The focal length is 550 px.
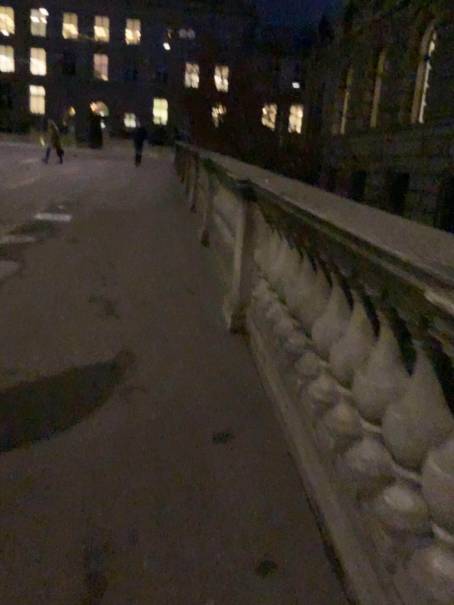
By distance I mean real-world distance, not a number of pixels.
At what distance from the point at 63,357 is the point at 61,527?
59.1 inches

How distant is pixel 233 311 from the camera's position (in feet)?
12.6

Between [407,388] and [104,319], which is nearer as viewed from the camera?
[407,388]

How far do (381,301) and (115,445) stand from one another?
1.35 m

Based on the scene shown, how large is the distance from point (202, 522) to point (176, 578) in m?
0.28

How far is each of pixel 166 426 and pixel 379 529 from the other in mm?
1203

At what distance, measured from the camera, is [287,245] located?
2975 millimetres

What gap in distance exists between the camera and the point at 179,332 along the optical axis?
3764 mm

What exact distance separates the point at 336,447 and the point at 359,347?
37 cm

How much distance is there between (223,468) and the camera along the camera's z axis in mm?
2261

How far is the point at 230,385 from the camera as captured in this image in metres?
3.00

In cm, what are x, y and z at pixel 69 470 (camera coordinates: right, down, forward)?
(-62, 66, 217)

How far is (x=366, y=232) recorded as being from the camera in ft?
4.85

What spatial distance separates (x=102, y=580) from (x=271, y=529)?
0.59m

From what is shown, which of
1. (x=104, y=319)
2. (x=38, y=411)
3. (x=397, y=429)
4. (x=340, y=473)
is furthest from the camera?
(x=104, y=319)

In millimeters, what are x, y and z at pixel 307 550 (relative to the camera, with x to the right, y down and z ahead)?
(262, 804, 1810)

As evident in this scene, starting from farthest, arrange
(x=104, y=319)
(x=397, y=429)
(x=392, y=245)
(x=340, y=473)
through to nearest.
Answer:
(x=104, y=319), (x=340, y=473), (x=397, y=429), (x=392, y=245)

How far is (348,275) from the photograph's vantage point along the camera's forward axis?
1.88 meters

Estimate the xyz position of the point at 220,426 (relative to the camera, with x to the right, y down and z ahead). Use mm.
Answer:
(-31, 580, 2577)

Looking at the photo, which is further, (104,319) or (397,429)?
(104,319)

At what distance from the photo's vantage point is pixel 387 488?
1640 millimetres

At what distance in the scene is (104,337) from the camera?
141 inches
